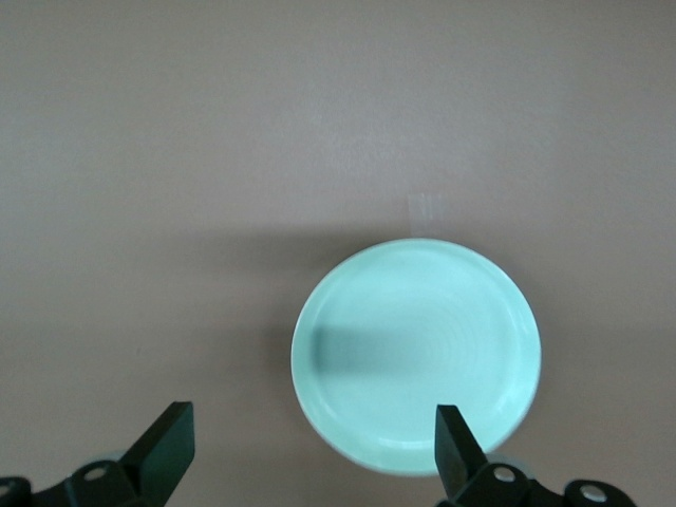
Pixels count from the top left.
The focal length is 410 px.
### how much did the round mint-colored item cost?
Can't tell the price from the photo.

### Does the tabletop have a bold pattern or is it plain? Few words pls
plain, no bold pattern

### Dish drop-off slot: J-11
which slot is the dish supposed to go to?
It should go to slot J-11.

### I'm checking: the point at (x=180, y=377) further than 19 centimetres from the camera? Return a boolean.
True

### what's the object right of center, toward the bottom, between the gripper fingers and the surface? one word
plate

